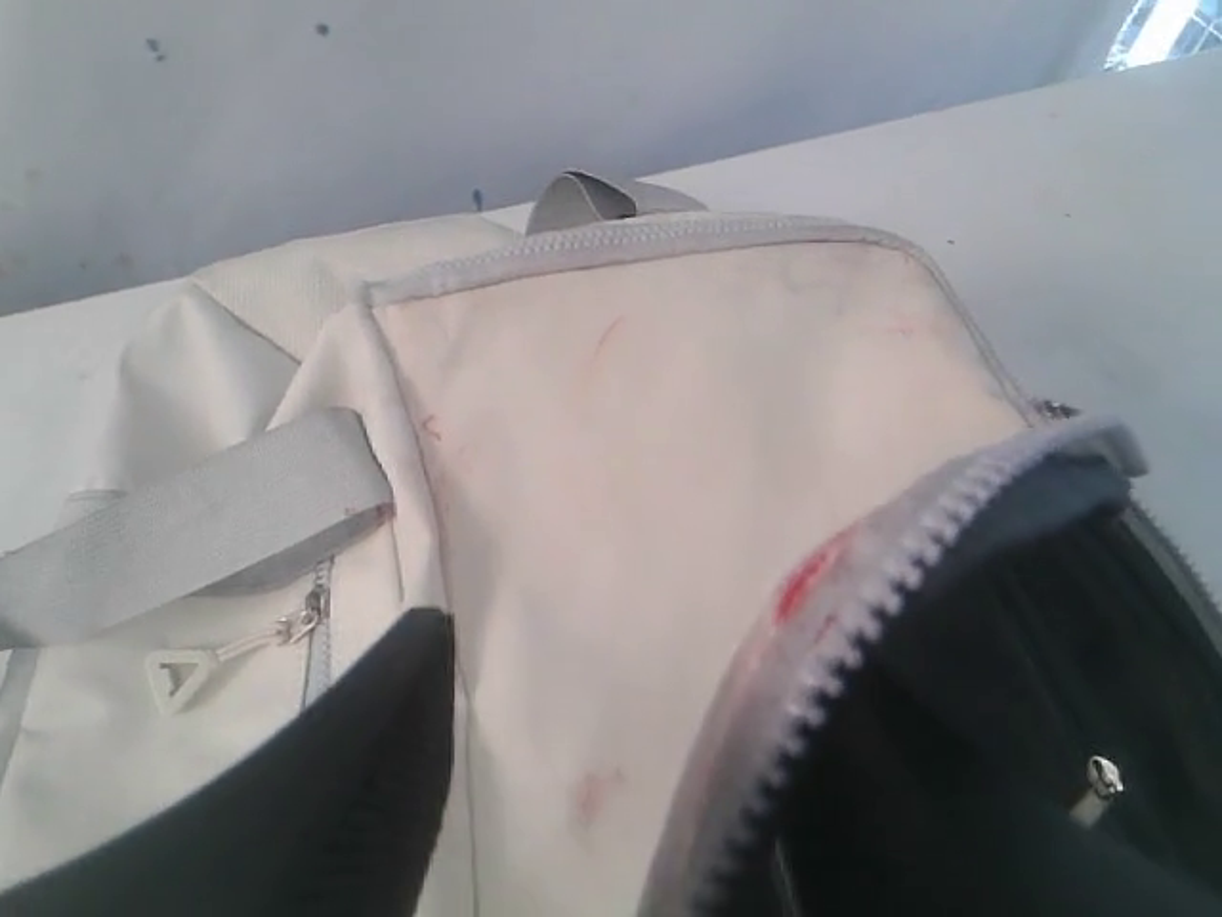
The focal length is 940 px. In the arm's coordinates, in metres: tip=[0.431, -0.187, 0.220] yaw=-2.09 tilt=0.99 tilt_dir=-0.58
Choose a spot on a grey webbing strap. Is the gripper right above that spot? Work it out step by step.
Grey webbing strap: pixel (239, 524)
Spot straight below the gripper: (552, 886)
Gap right in the image ≈ -0.111 m
Gap up in the image ≈ 0.118 m
Image right, in the arm's axes = (cos(yaw), sin(yaw)) = (cos(-2.09), sin(-2.09)) = (-0.496, -0.868)
Image up, in the arm's axes = (-sin(yaw), cos(yaw)) = (0.868, -0.496)
Move = gap right · image right + gap up · image up = -0.111 · (-0.496, -0.868) + 0.118 · (0.868, -0.496) = (0.157, 0.038) m
Goal = tip + move = (0.431, -0.187) + (0.157, 0.038) = (0.588, -0.149) m
Distance to move = √(0.157² + 0.038²) = 0.162 m
Lined up (within 0.02 m)? 0.162 ≥ 0.02, so no
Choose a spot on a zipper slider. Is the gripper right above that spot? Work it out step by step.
Zipper slider: pixel (1104, 782)
Spot straight below the gripper: (552, 886)
Gap right in the image ≈ 0.172 m
Gap up in the image ≈ 0.038 m
Image right, in the arm's axes = (cos(yaw), sin(yaw)) = (cos(-2.09), sin(-2.09)) = (-0.496, -0.868)
Image up, in the arm's axes = (-sin(yaw), cos(yaw)) = (0.868, -0.496)
Move = gap right · image right + gap up · image up = 0.172 · (-0.496, -0.868) + 0.038 · (0.868, -0.496) = (-0.052, -0.168) m
Goal = tip + move = (0.431, -0.187) + (-0.052, -0.168) = (0.379, -0.355) m
Distance to move = √((-0.052)² + (-0.168)²) = 0.176 m
Lined up (within 0.02 m)? 0.176 ≥ 0.02, so no
